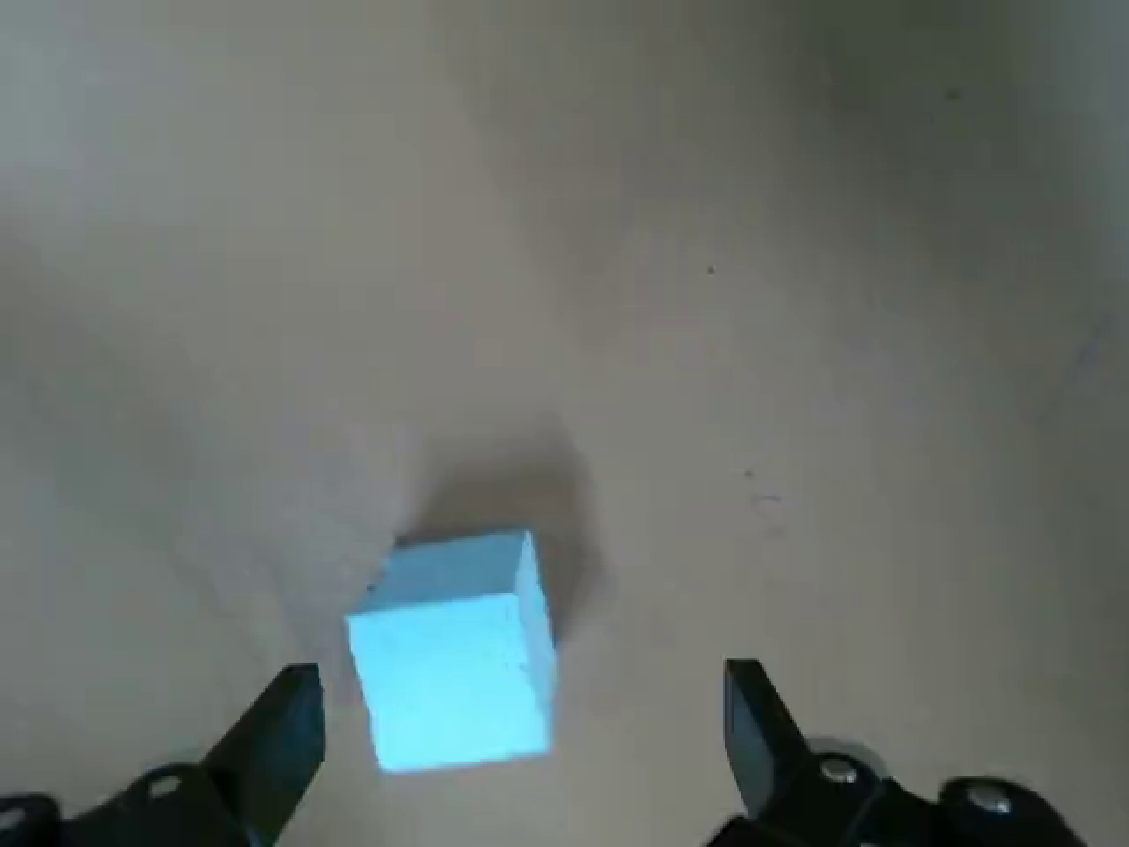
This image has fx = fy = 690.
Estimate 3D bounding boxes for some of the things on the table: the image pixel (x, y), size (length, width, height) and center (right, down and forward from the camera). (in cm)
- light blue cube: [454, 653]; [6.4, 6.3, 5.8]; [-3.7, 8.1, 25.6] cm

